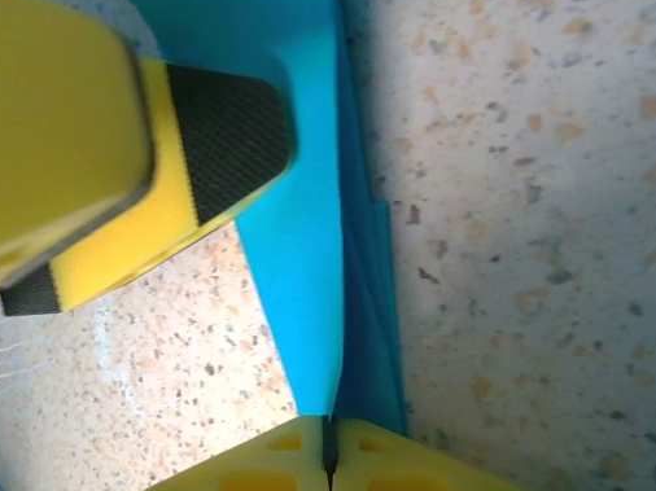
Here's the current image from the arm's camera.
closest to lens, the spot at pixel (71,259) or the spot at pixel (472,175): The spot at pixel (472,175)
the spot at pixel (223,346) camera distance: 5 inches
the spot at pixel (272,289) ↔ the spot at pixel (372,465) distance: 2 inches
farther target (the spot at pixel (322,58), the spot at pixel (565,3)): The spot at pixel (322,58)
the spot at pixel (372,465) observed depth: 3 inches
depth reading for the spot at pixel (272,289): 4 inches
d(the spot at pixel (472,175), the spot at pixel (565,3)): 1 inch
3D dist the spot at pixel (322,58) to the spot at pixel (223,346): 3 inches
